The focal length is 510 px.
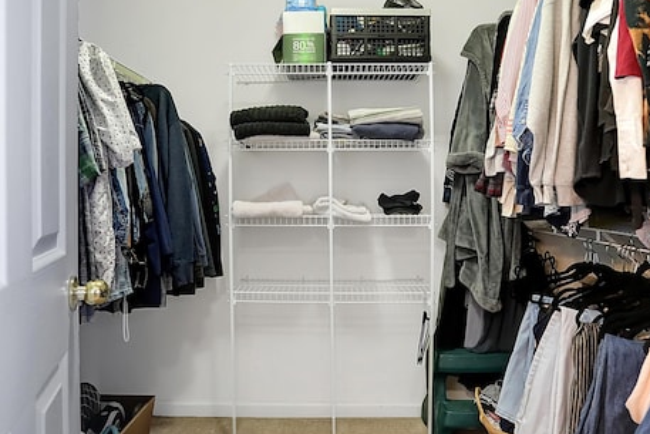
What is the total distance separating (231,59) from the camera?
8.34 feet

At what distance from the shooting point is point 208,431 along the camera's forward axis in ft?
8.10

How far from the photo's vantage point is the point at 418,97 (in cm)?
255

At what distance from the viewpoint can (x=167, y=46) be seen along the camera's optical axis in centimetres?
253

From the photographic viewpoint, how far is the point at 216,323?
2.63 meters

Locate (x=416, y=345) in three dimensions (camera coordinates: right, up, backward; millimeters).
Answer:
(469, -656, -2631)

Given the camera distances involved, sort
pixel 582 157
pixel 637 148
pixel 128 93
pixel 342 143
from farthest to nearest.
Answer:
pixel 342 143 > pixel 128 93 > pixel 582 157 > pixel 637 148

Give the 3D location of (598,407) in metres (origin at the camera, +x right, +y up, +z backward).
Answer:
(0.67, -0.47, -1.26)

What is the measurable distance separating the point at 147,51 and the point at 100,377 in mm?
1666

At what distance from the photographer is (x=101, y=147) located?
4.62 feet

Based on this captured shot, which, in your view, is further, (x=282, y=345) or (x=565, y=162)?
(x=282, y=345)

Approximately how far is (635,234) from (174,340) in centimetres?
212

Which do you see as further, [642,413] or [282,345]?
[282,345]

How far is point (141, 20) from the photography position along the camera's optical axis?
2526 millimetres

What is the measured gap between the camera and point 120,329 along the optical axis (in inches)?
103

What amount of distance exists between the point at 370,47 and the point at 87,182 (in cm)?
138

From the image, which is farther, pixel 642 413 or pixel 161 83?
pixel 161 83

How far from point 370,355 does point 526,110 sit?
1618 millimetres

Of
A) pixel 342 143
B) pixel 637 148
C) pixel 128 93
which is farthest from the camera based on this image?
pixel 342 143

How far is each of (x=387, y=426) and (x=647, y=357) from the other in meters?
1.63

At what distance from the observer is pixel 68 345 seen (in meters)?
1.01

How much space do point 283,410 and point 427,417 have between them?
72cm

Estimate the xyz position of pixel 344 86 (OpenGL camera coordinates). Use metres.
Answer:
(0.10, 0.66, -2.53)
